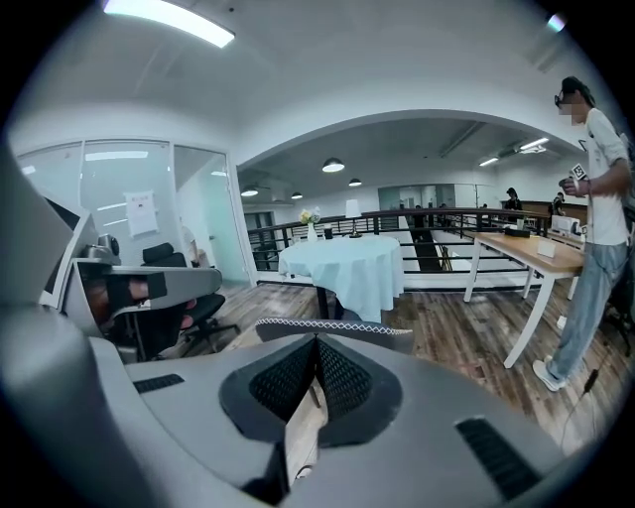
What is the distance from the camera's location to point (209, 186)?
7.113 feet

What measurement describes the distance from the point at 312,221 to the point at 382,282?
2.916ft

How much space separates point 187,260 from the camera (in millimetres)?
1370

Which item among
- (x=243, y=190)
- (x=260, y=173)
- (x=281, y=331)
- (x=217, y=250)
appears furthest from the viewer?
(x=260, y=173)

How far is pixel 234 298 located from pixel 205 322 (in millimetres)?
1021

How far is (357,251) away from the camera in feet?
3.125

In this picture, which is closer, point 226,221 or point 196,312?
point 196,312

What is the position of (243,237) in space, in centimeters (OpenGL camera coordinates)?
(-123.8, 35.0, -231.3)

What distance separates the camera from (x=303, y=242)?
1.550 m

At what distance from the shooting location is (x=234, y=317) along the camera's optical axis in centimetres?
164.2

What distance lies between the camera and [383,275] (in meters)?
0.864

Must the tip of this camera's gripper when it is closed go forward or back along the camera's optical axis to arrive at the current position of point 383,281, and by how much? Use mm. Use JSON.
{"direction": "forward", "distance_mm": 768}

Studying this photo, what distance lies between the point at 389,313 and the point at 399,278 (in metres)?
0.598

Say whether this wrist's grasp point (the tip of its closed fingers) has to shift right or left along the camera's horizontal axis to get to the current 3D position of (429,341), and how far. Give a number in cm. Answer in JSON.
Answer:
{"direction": "right", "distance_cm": 88.6}

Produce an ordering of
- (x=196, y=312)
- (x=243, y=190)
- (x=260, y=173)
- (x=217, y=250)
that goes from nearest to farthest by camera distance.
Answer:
(x=196, y=312) → (x=217, y=250) → (x=243, y=190) → (x=260, y=173)

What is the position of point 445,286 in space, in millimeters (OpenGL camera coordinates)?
(1564, -337, -1489)

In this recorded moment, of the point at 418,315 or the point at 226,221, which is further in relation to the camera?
the point at 226,221

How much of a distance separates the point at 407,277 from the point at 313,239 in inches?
54.10

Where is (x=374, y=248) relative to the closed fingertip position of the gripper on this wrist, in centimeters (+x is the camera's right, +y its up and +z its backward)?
(38.6, 12.1, -86.1)

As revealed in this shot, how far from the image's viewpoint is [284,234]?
2.252m

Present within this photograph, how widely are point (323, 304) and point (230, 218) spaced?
6.727 feet

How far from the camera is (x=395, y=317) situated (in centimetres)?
129.5

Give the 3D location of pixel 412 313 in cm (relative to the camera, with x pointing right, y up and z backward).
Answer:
(93.9, -54.3, -130.4)

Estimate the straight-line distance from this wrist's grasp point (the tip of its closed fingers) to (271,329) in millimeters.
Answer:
224

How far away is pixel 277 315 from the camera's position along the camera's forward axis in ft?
5.386

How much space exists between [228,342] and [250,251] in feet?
5.126

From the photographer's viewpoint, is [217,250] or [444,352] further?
[217,250]
